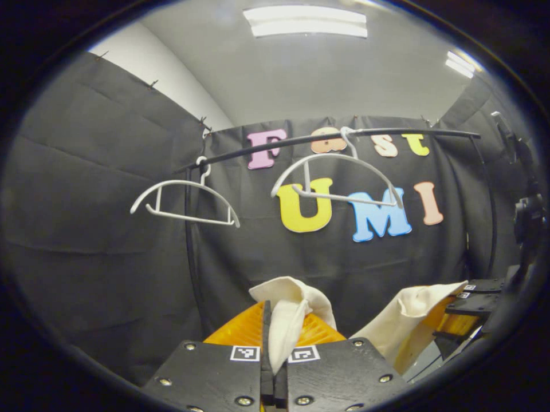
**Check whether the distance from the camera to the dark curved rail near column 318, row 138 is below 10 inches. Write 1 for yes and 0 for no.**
0

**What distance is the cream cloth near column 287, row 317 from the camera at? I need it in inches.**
4.0 inches

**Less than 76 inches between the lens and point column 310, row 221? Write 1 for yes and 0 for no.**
1

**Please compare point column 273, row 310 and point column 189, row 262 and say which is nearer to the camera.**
point column 273, row 310

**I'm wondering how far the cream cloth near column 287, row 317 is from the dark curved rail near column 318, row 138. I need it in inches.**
16.0 inches

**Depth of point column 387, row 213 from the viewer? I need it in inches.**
34.4 inches

